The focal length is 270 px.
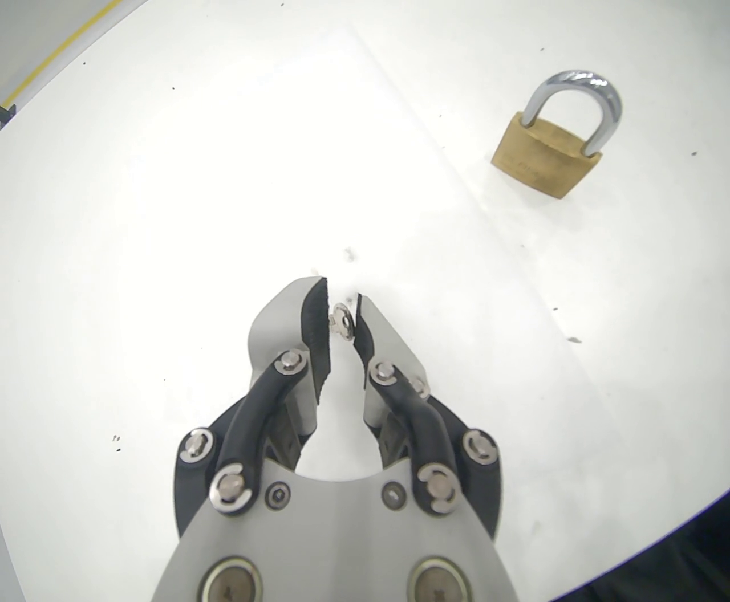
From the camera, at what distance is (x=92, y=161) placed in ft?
0.745

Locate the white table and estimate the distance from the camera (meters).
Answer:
[170,170], 0.205 meters

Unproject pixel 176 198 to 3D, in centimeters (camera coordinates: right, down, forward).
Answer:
(-12.6, -7.9, 19.9)

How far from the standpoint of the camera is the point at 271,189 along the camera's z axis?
184 millimetres

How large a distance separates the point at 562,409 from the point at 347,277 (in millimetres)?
132

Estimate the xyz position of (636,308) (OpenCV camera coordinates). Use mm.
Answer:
(152, 2, 132)

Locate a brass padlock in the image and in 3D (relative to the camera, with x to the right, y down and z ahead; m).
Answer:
[544, 154], at (0.098, -0.073, 0.128)

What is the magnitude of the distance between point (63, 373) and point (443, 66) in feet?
1.160

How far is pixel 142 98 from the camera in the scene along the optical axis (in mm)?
228

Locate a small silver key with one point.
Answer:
[342, 320]

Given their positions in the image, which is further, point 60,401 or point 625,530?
point 60,401

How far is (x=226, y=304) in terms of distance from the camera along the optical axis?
175 millimetres

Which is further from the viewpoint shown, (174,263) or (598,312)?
(174,263)

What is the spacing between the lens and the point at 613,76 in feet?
0.502

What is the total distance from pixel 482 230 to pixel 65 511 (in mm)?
343

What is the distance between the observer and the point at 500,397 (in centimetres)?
13.8

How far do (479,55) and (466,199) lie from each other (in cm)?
11.0

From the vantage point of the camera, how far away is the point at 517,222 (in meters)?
0.150

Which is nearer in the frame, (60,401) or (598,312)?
(598,312)

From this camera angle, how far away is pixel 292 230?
0.575ft
